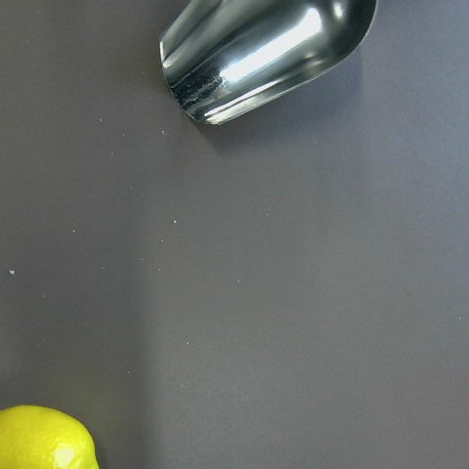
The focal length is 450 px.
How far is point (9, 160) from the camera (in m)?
0.31
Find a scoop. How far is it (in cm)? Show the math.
Location: (234, 54)
Opposite edges: (161, 62), (339, 62)
Apparent size = 339 - 161 = 178 px
True size ≈ 11.6 cm
Distance = focal length × true size / apparent size = 450 × 11.6 / 178 = 29.3 cm
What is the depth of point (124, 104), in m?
0.31
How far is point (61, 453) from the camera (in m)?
0.27
